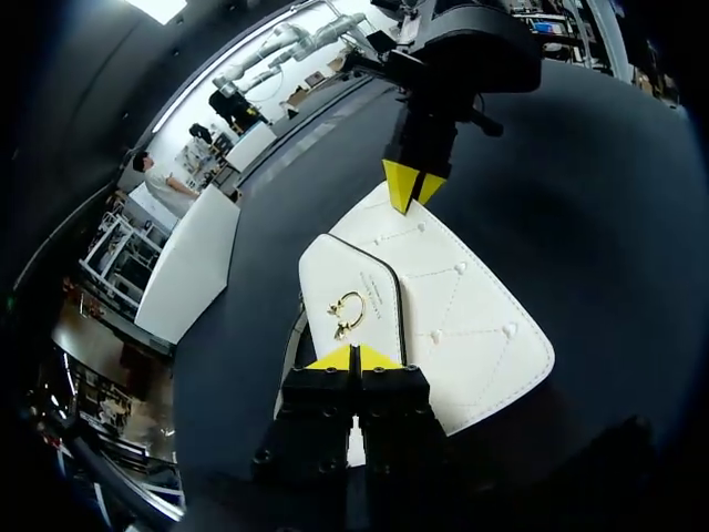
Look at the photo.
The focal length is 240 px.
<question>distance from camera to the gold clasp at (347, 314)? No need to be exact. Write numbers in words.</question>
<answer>Six inches.</answer>
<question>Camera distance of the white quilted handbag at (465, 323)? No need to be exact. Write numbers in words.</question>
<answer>Five inches.</answer>
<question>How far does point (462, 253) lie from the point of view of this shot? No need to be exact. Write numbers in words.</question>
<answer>Five inches.</answer>
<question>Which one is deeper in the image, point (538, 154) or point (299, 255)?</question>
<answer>Point (299, 255).</answer>
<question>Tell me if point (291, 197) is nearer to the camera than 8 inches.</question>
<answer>No.</answer>
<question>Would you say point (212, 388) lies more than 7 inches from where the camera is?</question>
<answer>Yes.</answer>
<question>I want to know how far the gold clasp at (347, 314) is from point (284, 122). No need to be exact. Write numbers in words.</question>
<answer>Seventy-six inches.</answer>
